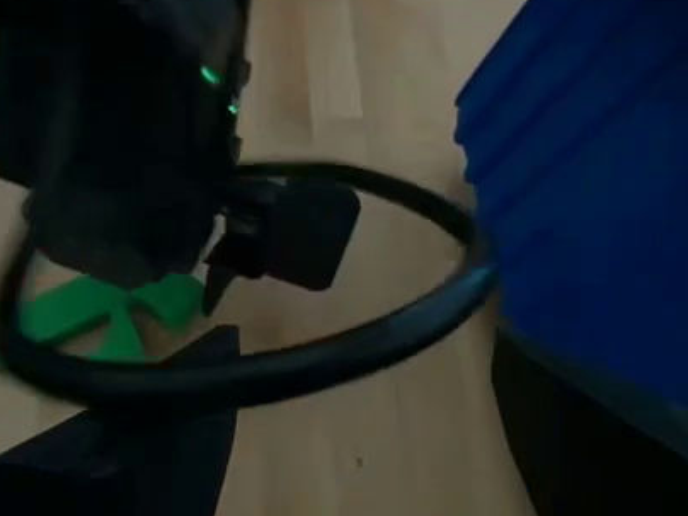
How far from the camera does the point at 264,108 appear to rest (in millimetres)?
433

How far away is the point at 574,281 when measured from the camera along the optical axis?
0.928 ft

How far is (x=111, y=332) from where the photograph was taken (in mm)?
309

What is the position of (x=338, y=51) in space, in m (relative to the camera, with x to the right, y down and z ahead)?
(-0.006, -0.178, 0.474)

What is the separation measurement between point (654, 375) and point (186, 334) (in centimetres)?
25.3

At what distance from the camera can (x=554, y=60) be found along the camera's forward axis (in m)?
0.297

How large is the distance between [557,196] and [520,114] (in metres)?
0.059

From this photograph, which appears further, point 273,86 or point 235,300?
point 273,86

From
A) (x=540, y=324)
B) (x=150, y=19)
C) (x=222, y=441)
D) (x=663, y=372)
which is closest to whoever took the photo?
(x=222, y=441)

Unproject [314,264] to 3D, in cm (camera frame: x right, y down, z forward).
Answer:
(-1.4, 0.3, 25.2)

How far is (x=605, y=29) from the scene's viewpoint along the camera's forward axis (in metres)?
0.262

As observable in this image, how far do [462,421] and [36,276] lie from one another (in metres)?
0.287

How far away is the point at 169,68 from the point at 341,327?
253 millimetres

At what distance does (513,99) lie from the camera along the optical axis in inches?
13.01

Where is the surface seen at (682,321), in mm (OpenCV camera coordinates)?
(134, 25, 226)

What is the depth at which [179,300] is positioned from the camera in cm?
32.4

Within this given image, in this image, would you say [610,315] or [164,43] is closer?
[164,43]

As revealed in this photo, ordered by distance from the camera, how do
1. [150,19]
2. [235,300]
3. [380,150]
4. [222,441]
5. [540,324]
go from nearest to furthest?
[222,441], [150,19], [540,324], [235,300], [380,150]

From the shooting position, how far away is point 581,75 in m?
0.279

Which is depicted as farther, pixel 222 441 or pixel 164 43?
pixel 164 43

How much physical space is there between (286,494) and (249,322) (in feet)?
0.349

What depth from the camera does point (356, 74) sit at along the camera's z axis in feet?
1.537

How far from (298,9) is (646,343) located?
394 millimetres
